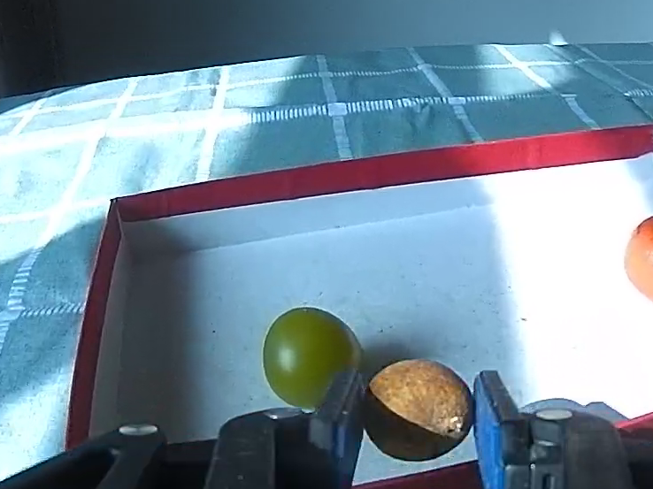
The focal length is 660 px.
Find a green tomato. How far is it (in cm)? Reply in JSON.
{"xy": [309, 344], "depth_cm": 21.3}
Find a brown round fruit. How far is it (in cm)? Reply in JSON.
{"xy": [418, 400], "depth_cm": 14.2}
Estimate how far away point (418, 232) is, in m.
0.33
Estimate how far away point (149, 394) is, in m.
0.23
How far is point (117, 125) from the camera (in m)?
0.46
